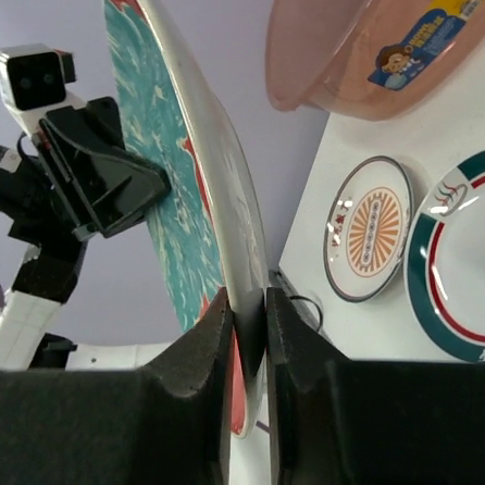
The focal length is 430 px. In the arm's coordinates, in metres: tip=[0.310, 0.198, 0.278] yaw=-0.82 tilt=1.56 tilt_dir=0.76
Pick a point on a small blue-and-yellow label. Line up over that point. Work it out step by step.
Small blue-and-yellow label: pixel (439, 16)
Where the gripper would land: right of the picture
Error right in the picture: about 0.022 m (measured in the arm's xy plane; from this camera angle, the point appears left of the landing spot)
Error up in the picture: about 0.355 m
Picture right, in the arm's axes = (cos(yaw), sin(yaw)) = (cos(-0.82), sin(-0.82)) = (0.682, -0.731)
Picture up, in the arm's axes = (-sin(yaw), cos(yaw)) = (0.731, 0.682)
Move = error right * picture right + error up * picture up = 0.022 * (0.682, -0.731) + 0.355 * (0.731, 0.682) = (0.275, 0.226) m
Goal = tip + move = (0.310, 0.198) + (0.275, 0.226) = (0.585, 0.424) m
Distance to move = sqrt(0.275^2 + 0.226^2) = 0.356 m
Already lined up (within 0.02 m)? 0.356 >= 0.02, so no
